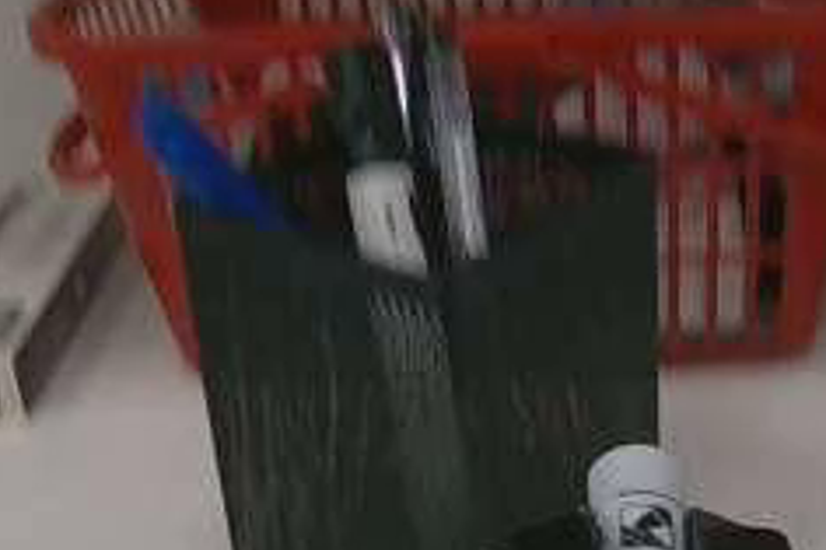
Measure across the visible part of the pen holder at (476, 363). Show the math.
Actual span ≈ 9.4 cm
Edges: (209, 405), (655, 335)
Apparent span = sqrt((655 - 209)^2 + (405 - 335)^2) = 451 px
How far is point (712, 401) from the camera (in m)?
0.395
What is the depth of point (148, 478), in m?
0.370
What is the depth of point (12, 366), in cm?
39.1
